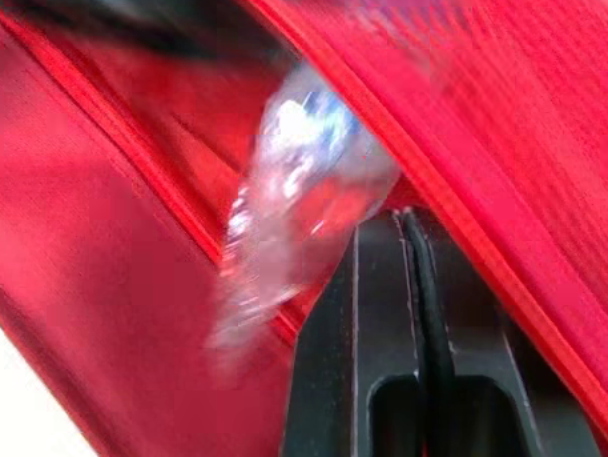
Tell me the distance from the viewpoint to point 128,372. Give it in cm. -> 10.4cm
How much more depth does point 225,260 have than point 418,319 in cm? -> 4.0cm
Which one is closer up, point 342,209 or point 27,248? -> Point 342,209
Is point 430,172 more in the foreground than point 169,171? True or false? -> True
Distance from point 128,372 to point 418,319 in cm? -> 6.5cm
